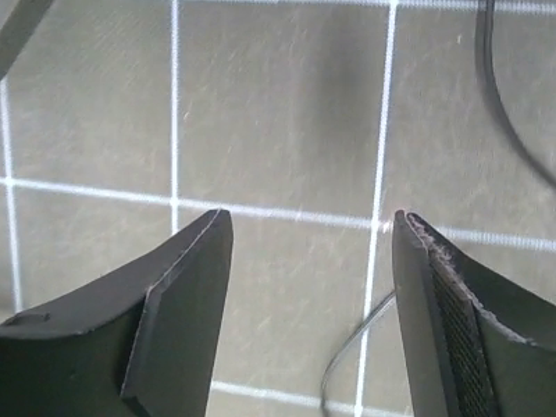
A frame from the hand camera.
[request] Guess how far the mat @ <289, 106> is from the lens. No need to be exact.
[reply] 27 cm
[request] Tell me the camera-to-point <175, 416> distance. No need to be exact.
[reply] 10 cm
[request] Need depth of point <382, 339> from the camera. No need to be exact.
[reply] 29 cm
